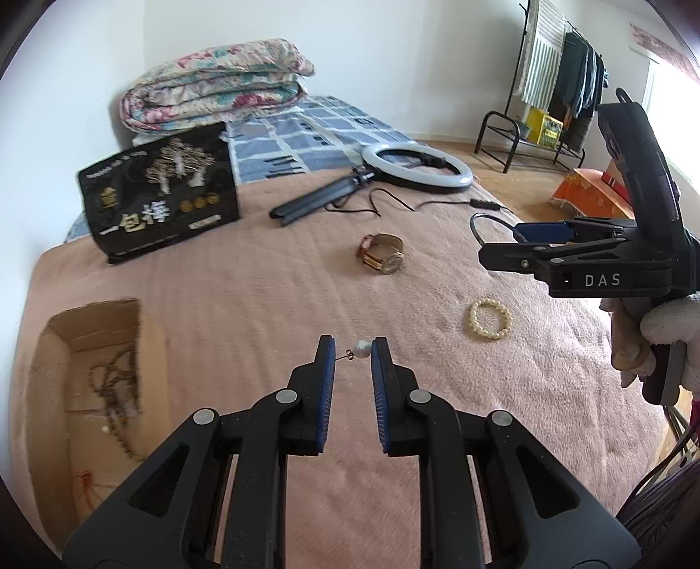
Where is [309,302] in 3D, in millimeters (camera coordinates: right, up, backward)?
(-44, -27, -286)

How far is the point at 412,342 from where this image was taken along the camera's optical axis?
26.2 centimetres

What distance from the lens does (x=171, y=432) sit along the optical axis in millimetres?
167

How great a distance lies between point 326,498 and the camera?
15.5cm

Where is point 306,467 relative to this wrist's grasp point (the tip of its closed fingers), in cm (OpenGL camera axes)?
(-3.5, -11.5, -4.1)

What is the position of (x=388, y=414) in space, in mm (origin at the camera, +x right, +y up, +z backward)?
(12, -42, -74)

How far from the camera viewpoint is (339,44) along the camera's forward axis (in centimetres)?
106.6

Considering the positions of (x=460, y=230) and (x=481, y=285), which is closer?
(x=481, y=285)

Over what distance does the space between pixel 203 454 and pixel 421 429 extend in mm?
62

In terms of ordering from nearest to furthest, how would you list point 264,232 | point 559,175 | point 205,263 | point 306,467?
point 306,467 → point 205,263 → point 264,232 → point 559,175

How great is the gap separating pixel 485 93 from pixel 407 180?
191.8 centimetres

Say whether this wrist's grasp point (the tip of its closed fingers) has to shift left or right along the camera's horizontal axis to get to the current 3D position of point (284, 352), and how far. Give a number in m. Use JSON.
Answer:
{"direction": "left", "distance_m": 0.062}

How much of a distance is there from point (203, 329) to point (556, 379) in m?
0.400

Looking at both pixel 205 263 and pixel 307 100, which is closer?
pixel 205 263

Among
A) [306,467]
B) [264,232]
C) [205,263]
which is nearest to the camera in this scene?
[306,467]

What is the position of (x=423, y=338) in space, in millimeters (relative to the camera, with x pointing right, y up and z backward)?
(74, -63, -265)

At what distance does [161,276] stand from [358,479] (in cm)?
32.0

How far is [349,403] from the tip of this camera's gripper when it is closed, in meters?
0.111

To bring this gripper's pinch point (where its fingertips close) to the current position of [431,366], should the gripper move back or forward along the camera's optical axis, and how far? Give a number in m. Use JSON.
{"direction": "forward", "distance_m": 0.113}

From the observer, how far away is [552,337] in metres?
0.272

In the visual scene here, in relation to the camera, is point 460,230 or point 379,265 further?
point 460,230

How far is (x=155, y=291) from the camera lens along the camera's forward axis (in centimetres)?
27.2

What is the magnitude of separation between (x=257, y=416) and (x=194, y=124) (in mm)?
1052

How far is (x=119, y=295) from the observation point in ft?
0.844

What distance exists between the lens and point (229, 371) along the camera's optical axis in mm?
222

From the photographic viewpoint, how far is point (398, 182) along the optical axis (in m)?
0.482

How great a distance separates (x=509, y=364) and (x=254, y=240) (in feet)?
1.147
